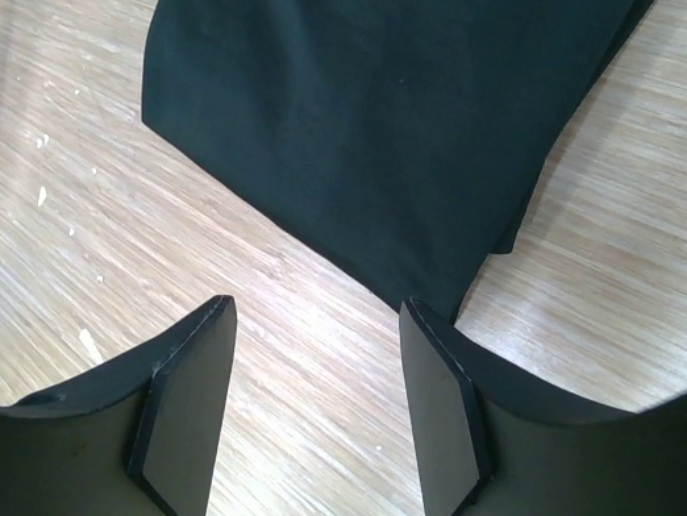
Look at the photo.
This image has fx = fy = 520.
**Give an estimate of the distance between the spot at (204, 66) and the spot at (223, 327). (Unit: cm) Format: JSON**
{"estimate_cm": 20.9}

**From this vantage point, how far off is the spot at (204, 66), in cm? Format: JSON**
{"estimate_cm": 28.8}

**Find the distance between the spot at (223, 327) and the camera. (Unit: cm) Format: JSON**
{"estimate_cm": 12.9}

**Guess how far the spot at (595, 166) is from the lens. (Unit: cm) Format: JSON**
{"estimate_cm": 20.0}

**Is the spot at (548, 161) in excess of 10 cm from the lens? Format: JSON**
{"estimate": true}

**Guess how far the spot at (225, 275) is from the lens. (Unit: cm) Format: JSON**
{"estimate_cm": 30.1}

